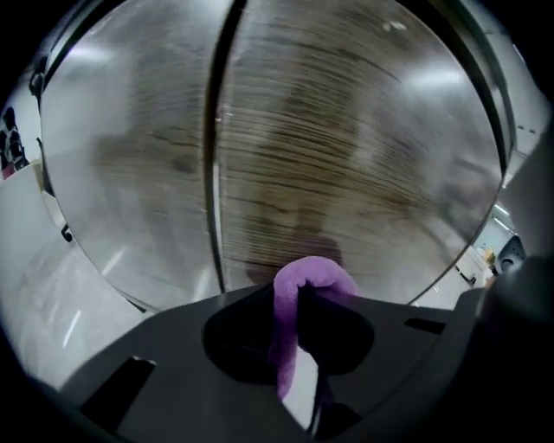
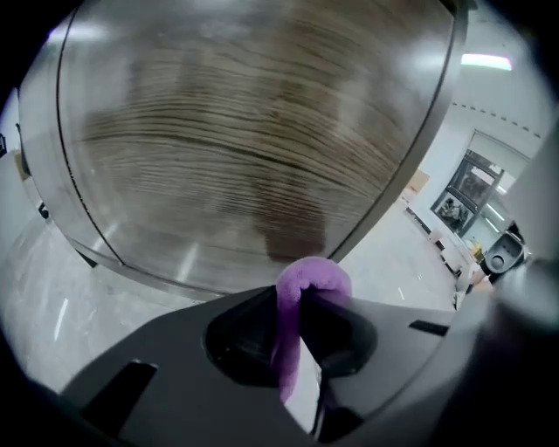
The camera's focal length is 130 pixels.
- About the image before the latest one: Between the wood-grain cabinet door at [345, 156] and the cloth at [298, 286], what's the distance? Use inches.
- Around 3.5 inches, point to point.
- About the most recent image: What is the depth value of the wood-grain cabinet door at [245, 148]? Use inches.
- Close to 2.7 inches.
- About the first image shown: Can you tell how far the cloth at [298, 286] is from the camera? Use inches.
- Looks like 3.5 inches.
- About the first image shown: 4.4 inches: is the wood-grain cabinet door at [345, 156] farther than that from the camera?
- No
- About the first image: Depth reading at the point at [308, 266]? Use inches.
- Approximately 3.6 inches.
